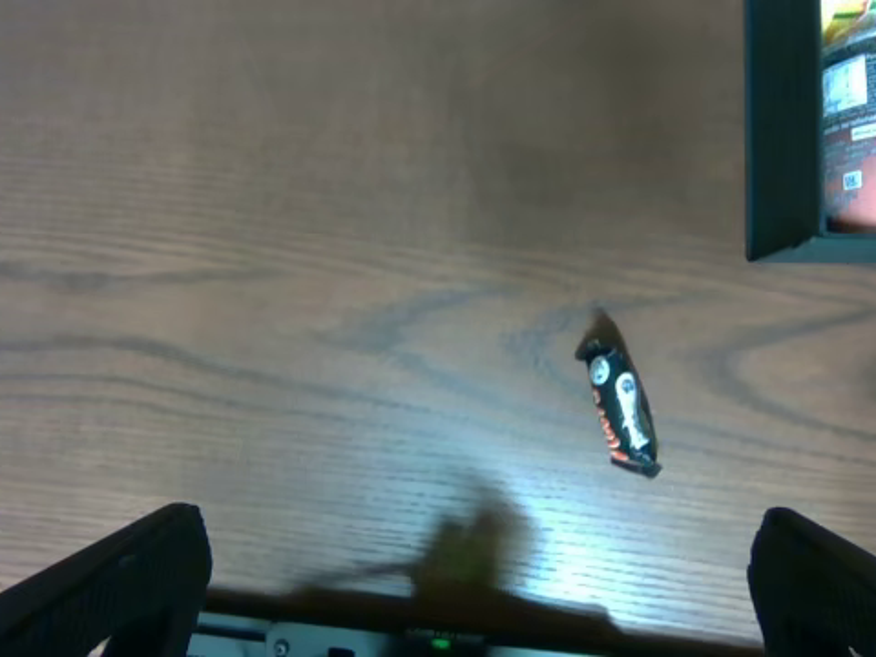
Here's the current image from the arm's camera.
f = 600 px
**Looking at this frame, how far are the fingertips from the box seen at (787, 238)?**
Approximately 26.1 centimeters

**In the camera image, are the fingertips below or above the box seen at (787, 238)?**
Below

